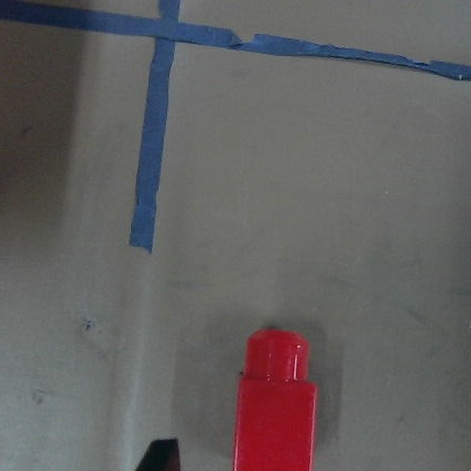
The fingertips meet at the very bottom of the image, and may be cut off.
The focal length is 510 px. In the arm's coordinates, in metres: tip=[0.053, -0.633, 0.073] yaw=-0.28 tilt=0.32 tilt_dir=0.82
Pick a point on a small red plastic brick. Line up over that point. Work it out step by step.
Small red plastic brick: pixel (274, 435)
Where the gripper would land: (310, 430)
Offset right in the image ≈ -0.014 m
Offset up in the image ≈ -0.001 m
Image right, in the arm's axes = (cos(yaw), sin(yaw)) = (cos(-0.28), sin(-0.28)) = (0.961, -0.276)
Image up, in the arm's axes = (-sin(yaw), cos(yaw)) = (0.276, 0.961)
Move = offset right * image right + offset up * image up = -0.014 * (0.961, -0.276) + (-0.001) * (0.276, 0.961) = (-0.014, 0.003) m
New position = tip + move = (0.053, -0.633) + (-0.014, 0.003) = (0.039, -0.630) m
Length of the move = sqrt((-0.014)^2 + 0.003^2) = 0.014 m
Already lined up (within 0.02 m)? 0.014 < 0.02, so yes
